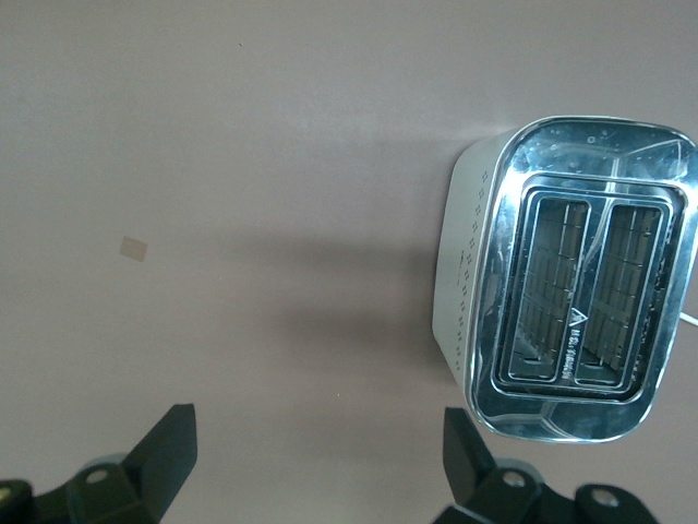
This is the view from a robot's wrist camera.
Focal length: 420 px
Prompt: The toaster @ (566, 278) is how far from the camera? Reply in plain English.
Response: The toaster @ (566, 278) sits 12.5 in from the camera.

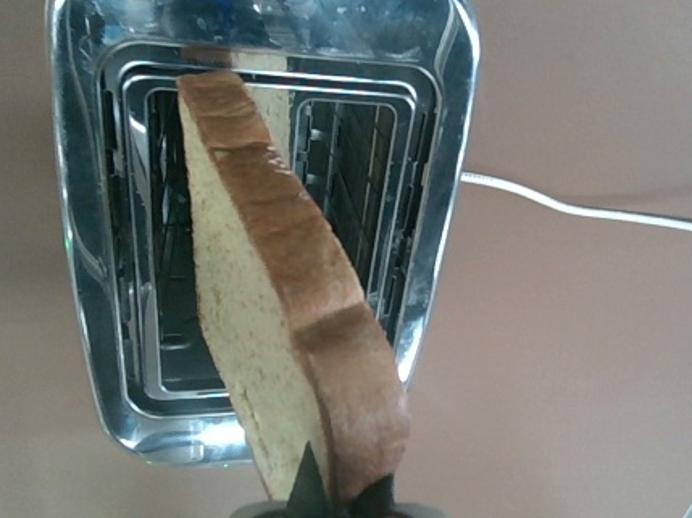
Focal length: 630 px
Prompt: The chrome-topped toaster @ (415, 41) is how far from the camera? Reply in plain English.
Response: The chrome-topped toaster @ (415, 41) sits 8.7 in from the camera.

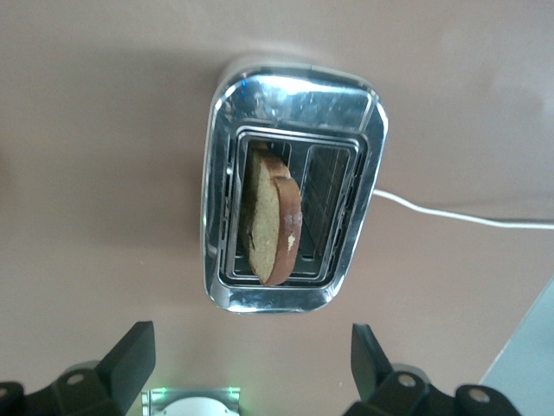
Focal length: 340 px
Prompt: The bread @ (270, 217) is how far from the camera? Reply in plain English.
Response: The bread @ (270, 217) sits 10.8 in from the camera.

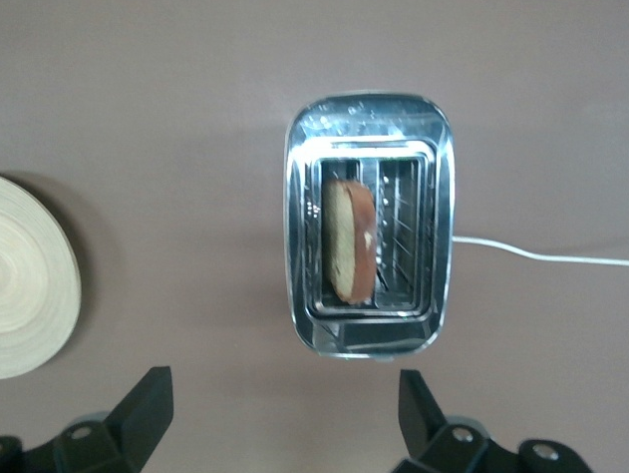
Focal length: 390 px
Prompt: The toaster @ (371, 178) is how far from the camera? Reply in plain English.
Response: The toaster @ (371, 178) sits 13.7 in from the camera.

